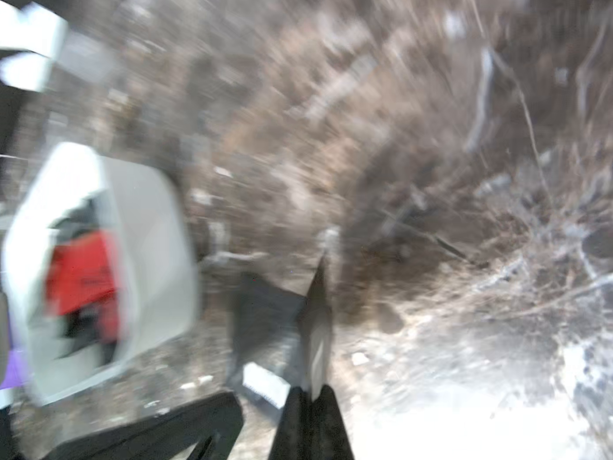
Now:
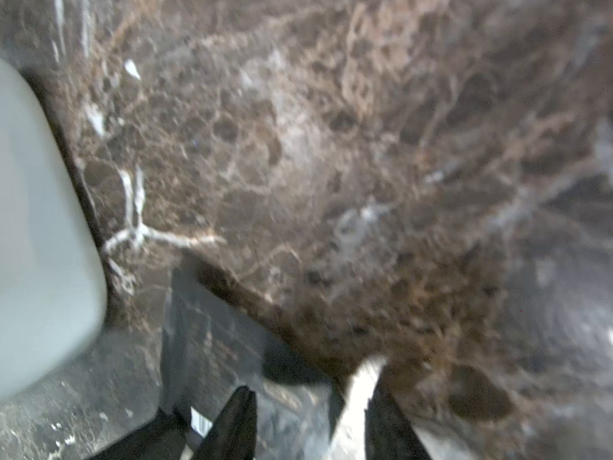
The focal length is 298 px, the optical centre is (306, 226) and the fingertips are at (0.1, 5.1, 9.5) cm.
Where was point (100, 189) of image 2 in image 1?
[200, 233]
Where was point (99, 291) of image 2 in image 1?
[199, 290]
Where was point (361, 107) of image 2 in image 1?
[324, 184]
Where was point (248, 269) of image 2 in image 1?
[277, 268]
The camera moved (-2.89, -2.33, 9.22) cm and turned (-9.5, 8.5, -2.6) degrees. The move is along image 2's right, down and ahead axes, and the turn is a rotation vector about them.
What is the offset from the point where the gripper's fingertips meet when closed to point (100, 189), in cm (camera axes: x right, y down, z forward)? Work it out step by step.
In image 1: (200, 233)
Lens distortion: small
Corrected for the turn = (200, 233) rotated by (9.5, -8.5, 2.6) degrees = (146, 176)
Shift in x = 146 - 100 = 46 px
Pixels from centre = 146 - 306 = -160 px
Depth = (focal length · move right - pixels from centre · move ahead) / shift = (298 · (-2.89) - (-160) · 9.22) / 46 = (-861.22 - (-1475.2)) / 46 = 613.98 / 46 = 13.3 cm
Right of the camera = (x - centre x) · depth / focal length = (100 - 306) · 13.3 / 298 = -9.2 cm
Down from the camera = (y - centre y) · depth / focal length = (189 - 226) · 13.3 / 298 = -1.7 cm
From the fingertips = (right, down, depth) - fingertips = (-9.2, -1.7, 13.3) - (0.1, 5.1, 9.5) = (-9.3, -6.8, 3.8) cm
Between the fingers? no
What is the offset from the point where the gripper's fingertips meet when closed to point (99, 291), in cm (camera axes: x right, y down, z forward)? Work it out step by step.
In image 1: (199, 290)
Lens distortion: small
Corrected for the turn = (199, 290) rotated by (9.5, -8.5, 2.6) degrees = (147, 236)
Shift in y = 236 - 291 = -55 px
Pixels from centre = 236 - 226 = 10 px
Depth = (focal length · move down - pixels from centre · move ahead) / shift = (298 · (-2.33) - 10 · 9.22) / (-55) = (-694.34 - 92.2) / (-55) = -786.54 / (-55) = 14.3 cm
Right of the camera ≈ -9.9 cm
Down from the camera ≈ 2.9 cm
From the fingertips = (right, down, depth) - fingertips = (-9.9, 2.9, 14.3) - (0.1, 5.1, 9.5) = (-10.0, -2.2, 4.8) cm
Between the fingers? no
